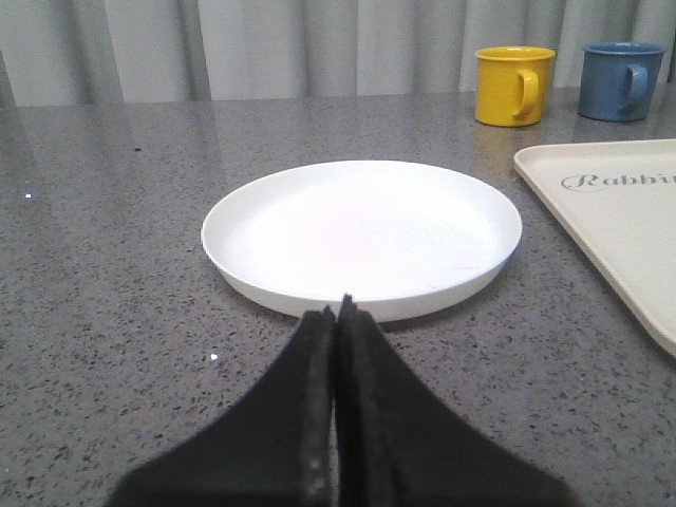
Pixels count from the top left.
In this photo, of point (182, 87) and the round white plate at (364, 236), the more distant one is point (182, 87).
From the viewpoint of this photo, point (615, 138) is 48.8 centimetres away.
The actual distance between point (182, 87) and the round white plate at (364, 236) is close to 49.6 centimetres.
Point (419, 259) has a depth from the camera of 29.7 centimetres.
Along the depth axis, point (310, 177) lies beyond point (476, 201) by 5.2 centimetres.
